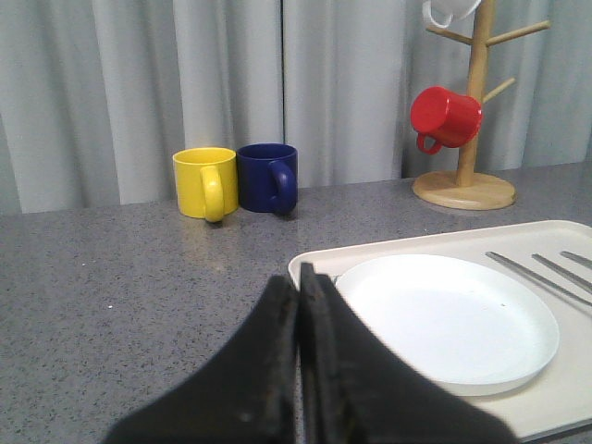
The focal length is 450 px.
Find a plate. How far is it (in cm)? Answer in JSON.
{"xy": [463, 323], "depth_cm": 40.2}
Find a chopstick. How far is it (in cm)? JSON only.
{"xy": [519, 268], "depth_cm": 48.7}
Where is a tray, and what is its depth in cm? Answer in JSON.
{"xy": [553, 404], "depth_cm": 31.8}
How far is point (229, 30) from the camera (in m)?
0.662
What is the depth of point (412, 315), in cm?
41.4
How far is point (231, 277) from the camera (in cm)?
48.4
